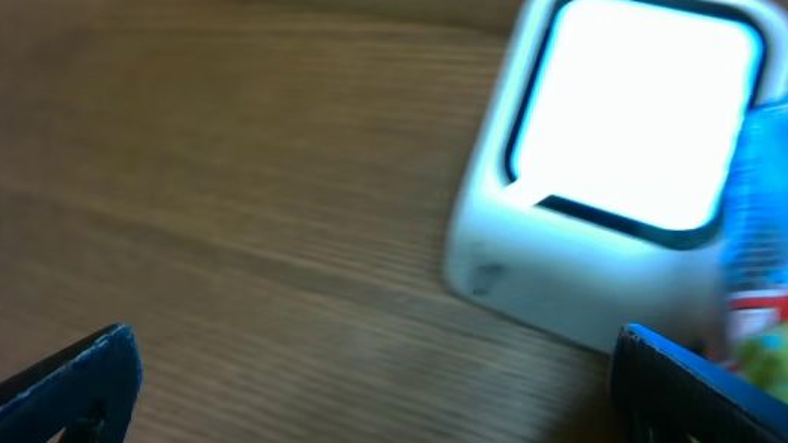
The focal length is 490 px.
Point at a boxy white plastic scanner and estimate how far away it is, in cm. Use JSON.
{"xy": [650, 53], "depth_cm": 16.2}
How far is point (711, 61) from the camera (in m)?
0.157
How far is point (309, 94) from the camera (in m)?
0.279
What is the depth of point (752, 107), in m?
0.151
